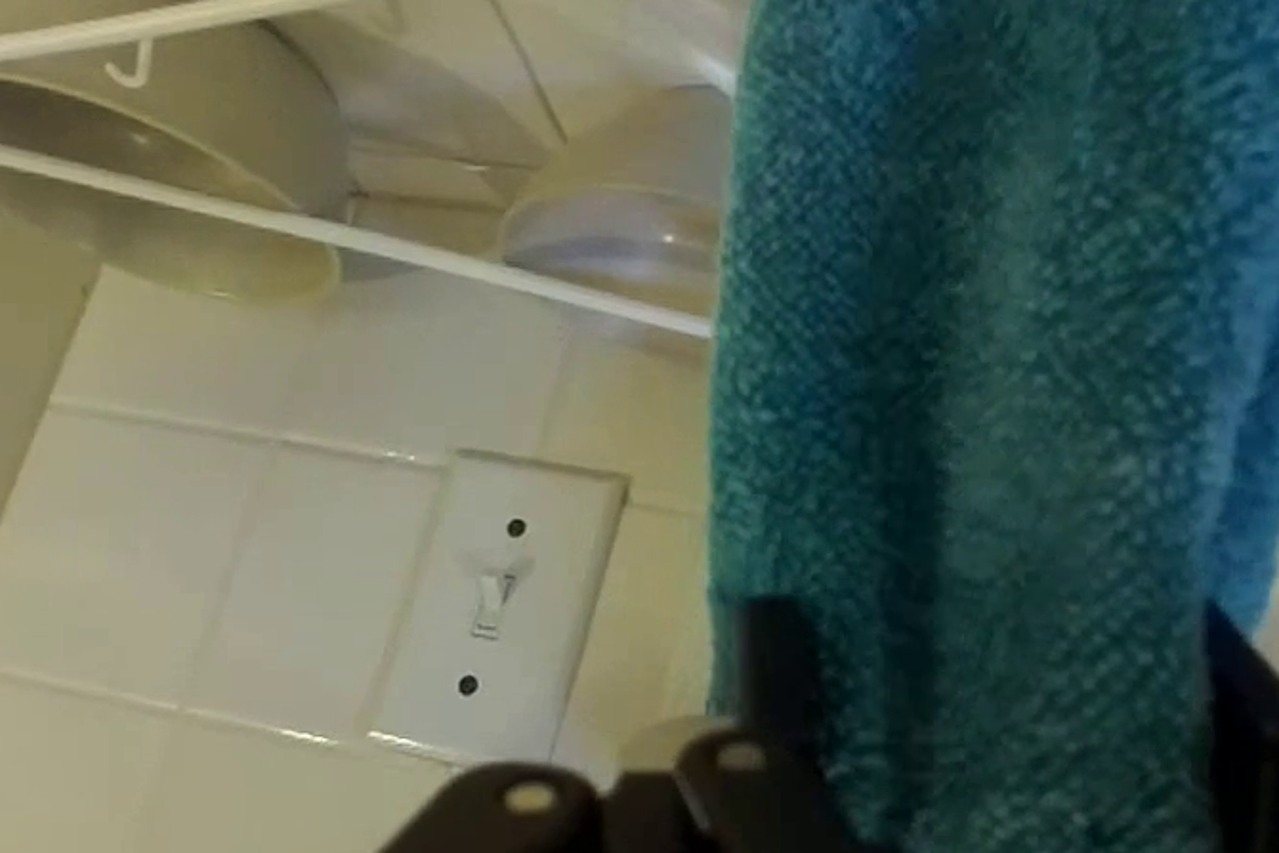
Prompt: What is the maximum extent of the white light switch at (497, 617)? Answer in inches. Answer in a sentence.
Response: Tip to tip, the white light switch at (497, 617) measures about 4.3 in.

